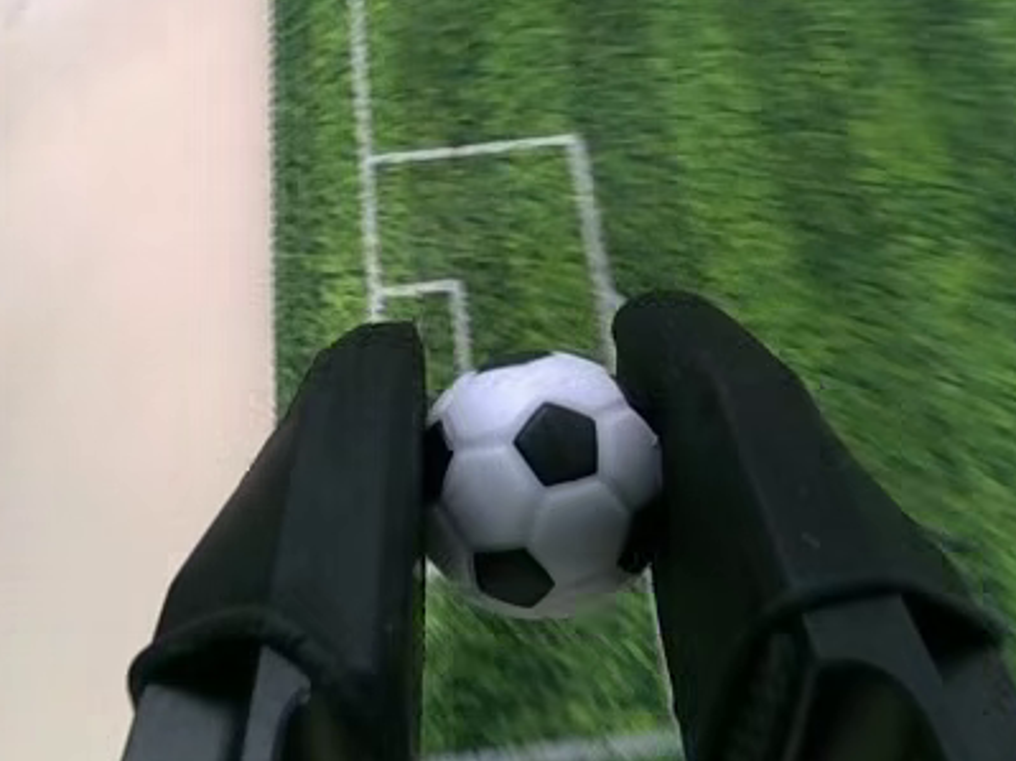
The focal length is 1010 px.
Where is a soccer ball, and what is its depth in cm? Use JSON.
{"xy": [541, 459], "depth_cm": 8.0}
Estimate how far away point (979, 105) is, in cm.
14.8
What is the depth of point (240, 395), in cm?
13.2
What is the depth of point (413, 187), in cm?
14.5
